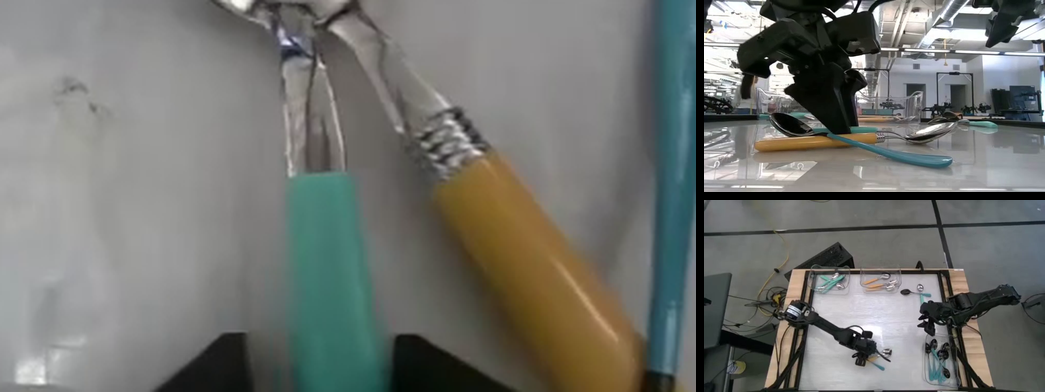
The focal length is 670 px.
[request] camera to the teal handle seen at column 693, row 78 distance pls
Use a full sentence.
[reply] Judging by eye, the teal handle seen at column 693, row 78 is 12.4 centimetres from the camera.
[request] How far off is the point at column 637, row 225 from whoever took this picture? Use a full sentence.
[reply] From the viewpoint of this photo, the point at column 637, row 225 is 12.2 centimetres away.
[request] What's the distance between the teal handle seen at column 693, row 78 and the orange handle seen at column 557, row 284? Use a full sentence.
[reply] The straight-line distance between the teal handle seen at column 693, row 78 and the orange handle seen at column 557, row 284 is 4.5 centimetres.
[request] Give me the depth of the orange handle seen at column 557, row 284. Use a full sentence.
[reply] Looking through the camera, the orange handle seen at column 557, row 284 is about 10.9 centimetres away.
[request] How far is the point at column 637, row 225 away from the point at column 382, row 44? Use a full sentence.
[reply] The vector from the point at column 637, row 225 to the point at column 382, row 44 has a length of 5.4 centimetres.
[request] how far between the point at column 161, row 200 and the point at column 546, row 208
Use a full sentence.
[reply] As the crow flies, the point at column 161, row 200 to the point at column 546, row 208 is 6.7 centimetres.
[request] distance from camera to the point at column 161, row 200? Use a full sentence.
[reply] The camera sees the point at column 161, row 200 at a depth of 11.1 centimetres.
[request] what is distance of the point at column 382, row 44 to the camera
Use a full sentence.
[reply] From where the picture was taken, the point at column 382, row 44 is about 11.7 centimetres away.
